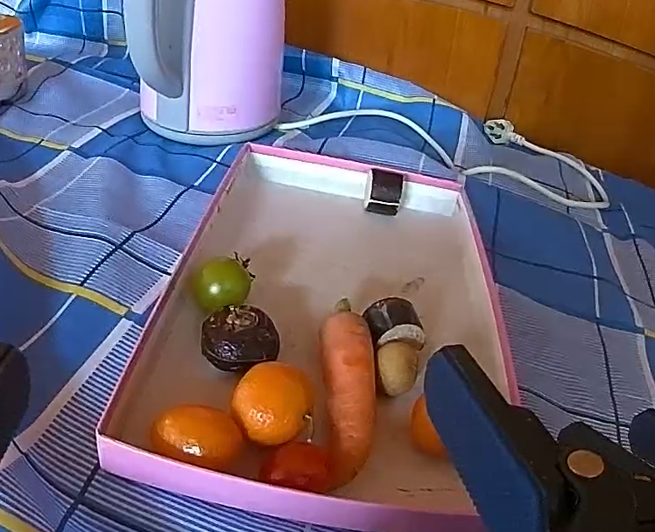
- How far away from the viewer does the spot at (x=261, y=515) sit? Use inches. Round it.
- I'd say 8 in.
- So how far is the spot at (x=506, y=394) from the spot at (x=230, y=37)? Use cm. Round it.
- Close to 35 cm.
